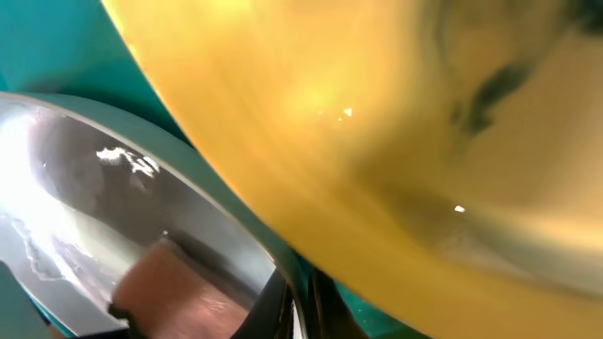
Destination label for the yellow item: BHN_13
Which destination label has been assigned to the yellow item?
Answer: BHN_13
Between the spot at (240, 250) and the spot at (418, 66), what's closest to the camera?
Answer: The spot at (418, 66).
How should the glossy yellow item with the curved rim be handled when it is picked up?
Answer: Grip it gently by the rim.
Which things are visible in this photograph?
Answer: The photograph shows a glossy yellow curved item, a shiny grey-white rounded item, a reddish-brown object, dark gripper parts and a teal surface.
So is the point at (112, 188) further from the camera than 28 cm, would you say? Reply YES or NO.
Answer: NO.
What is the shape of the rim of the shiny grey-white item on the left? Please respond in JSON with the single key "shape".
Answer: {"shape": "curved"}
